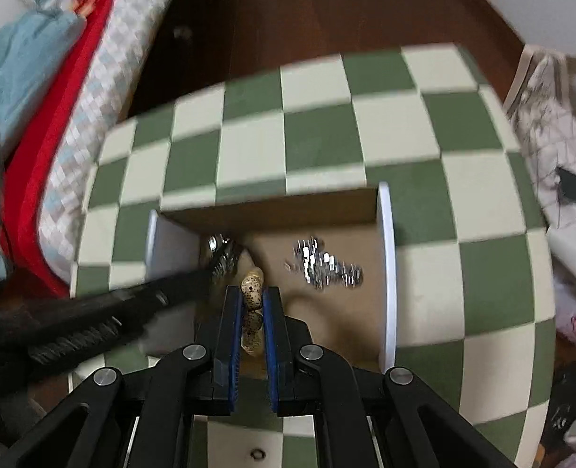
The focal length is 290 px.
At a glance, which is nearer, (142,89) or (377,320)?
(377,320)

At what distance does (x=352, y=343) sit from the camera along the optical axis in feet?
0.72

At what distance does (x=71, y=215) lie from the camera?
37.2 cm

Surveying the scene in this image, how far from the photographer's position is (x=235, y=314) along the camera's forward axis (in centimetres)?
9.9

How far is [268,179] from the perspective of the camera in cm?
27.8

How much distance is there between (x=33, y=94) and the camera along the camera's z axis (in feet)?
1.36

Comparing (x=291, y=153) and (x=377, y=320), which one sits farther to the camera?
(x=291, y=153)

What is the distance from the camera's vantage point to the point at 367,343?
8.47 inches

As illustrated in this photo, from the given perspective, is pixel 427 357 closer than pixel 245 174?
Yes

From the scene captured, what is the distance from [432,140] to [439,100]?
5.3cm

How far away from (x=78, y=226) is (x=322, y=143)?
35.8cm

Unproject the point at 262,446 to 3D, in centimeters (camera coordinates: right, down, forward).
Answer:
(-1.6, 19.2, 21.1)

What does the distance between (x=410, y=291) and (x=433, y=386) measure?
8.3 cm

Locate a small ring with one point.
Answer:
(257,453)

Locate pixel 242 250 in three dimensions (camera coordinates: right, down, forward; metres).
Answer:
(-0.042, 0.016, 0.265)

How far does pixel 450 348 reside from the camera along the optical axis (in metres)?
0.20

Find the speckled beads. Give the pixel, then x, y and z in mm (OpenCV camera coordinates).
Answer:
(253, 285), at (-16, 24, 135)

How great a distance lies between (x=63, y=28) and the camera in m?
0.46

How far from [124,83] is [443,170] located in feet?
1.97
